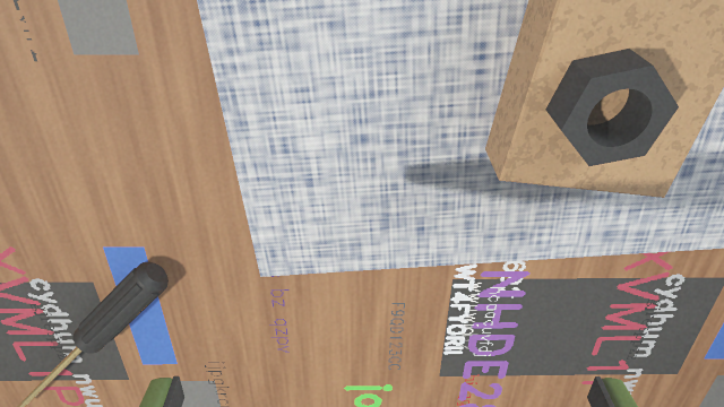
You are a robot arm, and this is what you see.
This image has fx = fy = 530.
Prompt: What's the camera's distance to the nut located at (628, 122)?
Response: Roughly 181 millimeters.

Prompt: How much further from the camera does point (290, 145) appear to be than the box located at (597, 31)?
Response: By about 52 millimeters.

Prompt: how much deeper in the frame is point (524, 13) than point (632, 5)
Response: 27 millimeters, approximately.

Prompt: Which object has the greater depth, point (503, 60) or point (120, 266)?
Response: Point (120, 266) is deeper.

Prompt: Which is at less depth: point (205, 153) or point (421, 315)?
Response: Point (205, 153) is the nearer one.

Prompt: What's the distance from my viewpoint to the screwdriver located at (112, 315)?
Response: Approximately 254 millimeters.

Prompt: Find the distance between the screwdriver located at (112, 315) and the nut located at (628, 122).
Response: Roughly 238 millimeters in a straight line.

